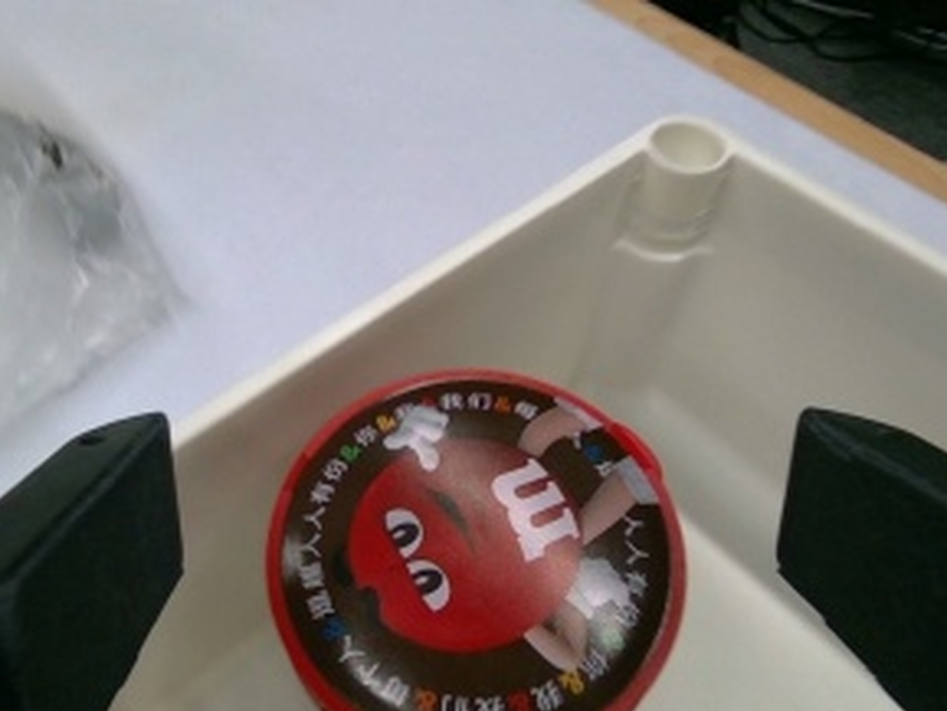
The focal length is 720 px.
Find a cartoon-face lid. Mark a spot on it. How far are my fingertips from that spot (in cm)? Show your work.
Where the fingertips would meet: pixel (471, 434), depth ≈ 11.2 cm
Cartoon-face lid: pixel (476, 565), depth ≈ 10.6 cm
Ahead = object depth - fingertip depth = 10.6 - 11.2 = -0.6 cm
Right of the fingertips ≈ 0.0 cm
Down from the fingertips ≈ 1.9 cm
Total distance = √(ahead² + right² + down²) = √((-0.6)² + 0.0² + 1.9²) = 2.0 cm
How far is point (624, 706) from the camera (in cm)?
9.7
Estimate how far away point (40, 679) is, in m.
0.06
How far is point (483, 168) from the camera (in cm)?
27.6
